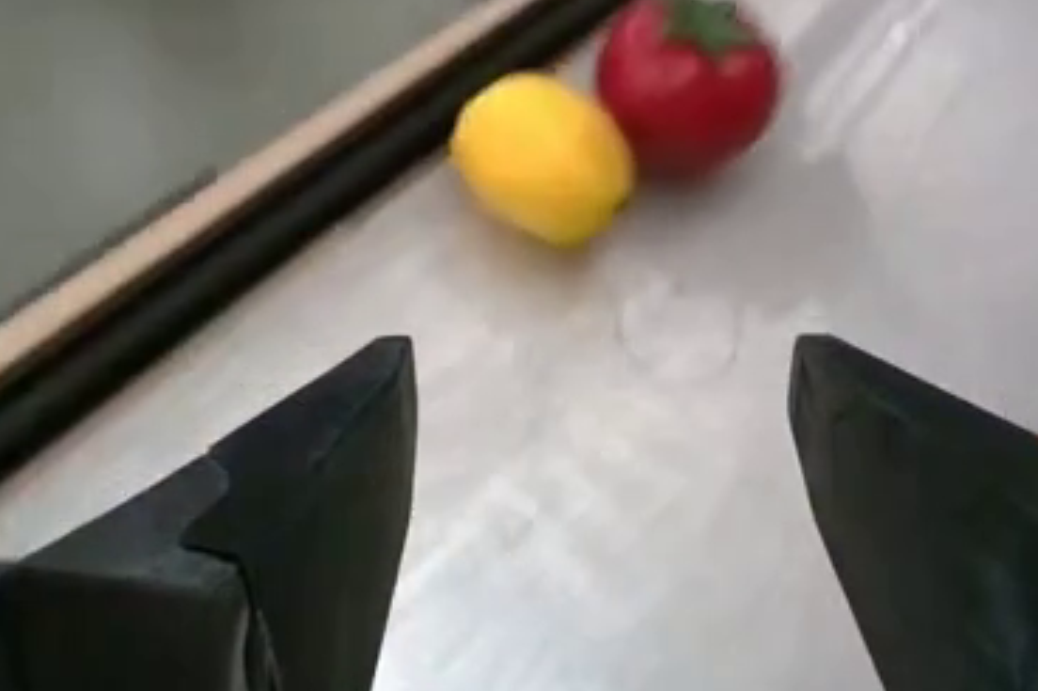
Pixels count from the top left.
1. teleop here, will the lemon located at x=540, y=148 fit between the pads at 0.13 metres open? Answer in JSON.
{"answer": true}
